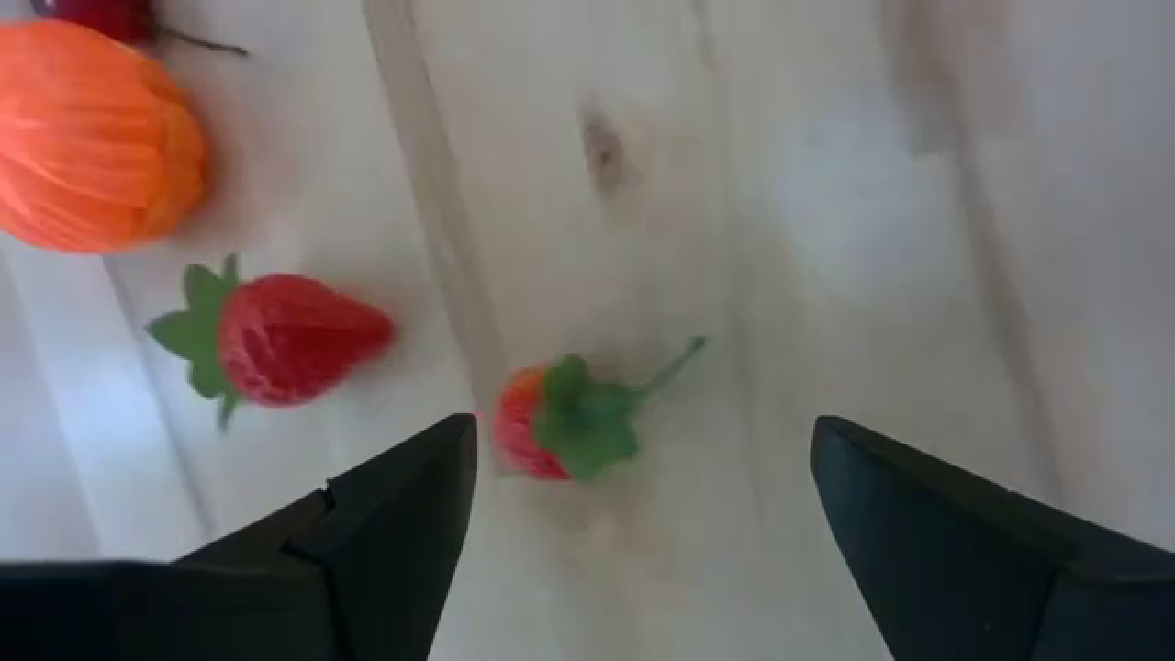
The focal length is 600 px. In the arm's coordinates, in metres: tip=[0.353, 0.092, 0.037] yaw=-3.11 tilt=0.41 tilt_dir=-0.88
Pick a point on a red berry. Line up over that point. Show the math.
Red berry: at (520, 401)
Going straight down, the gripper lands at: (669, 415)
Gap right in the image ≈ -0.029 m
Gap up in the image ≈ 0.005 m
Image right, in the arm's axes = (cos(yaw), sin(yaw)) = (cos(-3.11), sin(-3.11)) = (-1.000, -0.032)
Image up, in the arm's axes = (-sin(yaw), cos(yaw)) = (0.032, -1.000)
Move = gap right × image right + gap up × image up = -0.029 × (-1.000, -0.032) + 0.005 × (0.032, -1.000) = (0.029, -0.004) m
New position = tip + move = (0.353, 0.092) + (0.029, -0.004) = (0.382, 0.088) m
Length of the move = √(0.029² + (-0.004)²) = 0.029 m
Already lined up (within 0.02 m)? 0.029 ≥ 0.02, so no
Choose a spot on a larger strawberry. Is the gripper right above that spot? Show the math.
Larger strawberry: at (276, 336)
Going straight down, the gripper lands at: (669, 415)
Gap right in the image ≈ -0.080 m
Gap up in the image ≈ 0.019 m
Image right, in the arm's axes = (cos(yaw), sin(yaw)) = (cos(-3.11), sin(-3.11)) = (-1.000, -0.032)
Image up, in the arm's axes = (-sin(yaw), cos(yaw)) = (0.032, -1.000)
Move = gap right × image right + gap up × image up = -0.080 × (-1.000, -0.032) + 0.019 × (0.032, -1.000) = (0.081, -0.016) m
New position = tip + move = (0.353, 0.092) + (0.081, -0.016) = (0.434, 0.076) m
Length of the move = √(0.081² + (-0.016)²) = 0.083 m
Lined up (within 0.02 m)? 0.083 ≥ 0.02, so no
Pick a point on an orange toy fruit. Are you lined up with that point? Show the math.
Orange toy fruit: at (100, 127)
Going straight down, the gripper lands at: (669, 415)
Gap right in the image ≈ -0.118 m
Gap up in the image ≈ 0.065 m
Image right, in the arm's axes = (cos(yaw), sin(yaw)) = (cos(-3.11), sin(-3.11)) = (-1.000, -0.032)
Image up, in the arm's axes = (-sin(yaw), cos(yaw)) = (0.032, -1.000)
Move = gap right × image right + gap up × image up = -0.118 × (-1.000, -0.032) + 0.065 × (0.032, -1.000) = (0.120, -0.061) m
New position = tip + move = (0.353, 0.092) + (0.120, -0.061) = (0.473, 0.031) m
Length of the move = √(0.120² + (-0.061)²) = 0.135 m
Lined up (within 0.02 m)? 0.135 ≥ 0.02, so no
